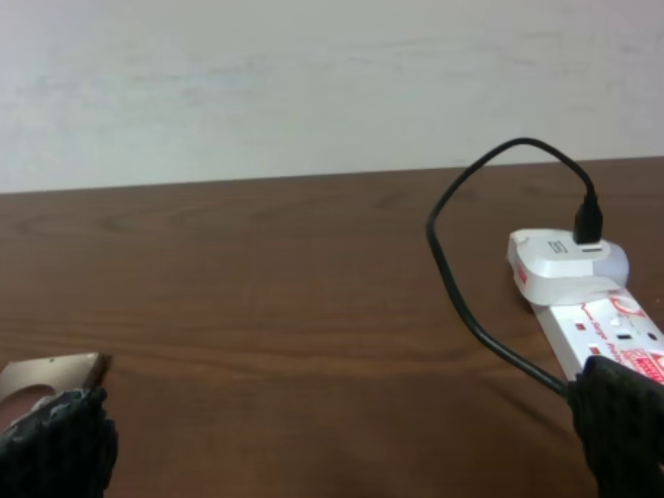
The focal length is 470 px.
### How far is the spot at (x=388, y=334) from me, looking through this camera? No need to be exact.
Estimated at 35 centimetres.

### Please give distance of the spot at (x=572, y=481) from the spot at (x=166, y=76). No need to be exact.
It comes to 56 centimetres.

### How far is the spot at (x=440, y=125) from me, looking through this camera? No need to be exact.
The spot at (x=440, y=125) sits about 58 centimetres away.

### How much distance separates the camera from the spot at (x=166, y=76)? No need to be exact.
Looks like 56 centimetres.

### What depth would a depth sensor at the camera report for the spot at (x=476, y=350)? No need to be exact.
Looks like 33 centimetres.

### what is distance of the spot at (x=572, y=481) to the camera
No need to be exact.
Looks like 25 centimetres.

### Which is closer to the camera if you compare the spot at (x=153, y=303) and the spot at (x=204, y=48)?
The spot at (x=153, y=303) is closer to the camera.

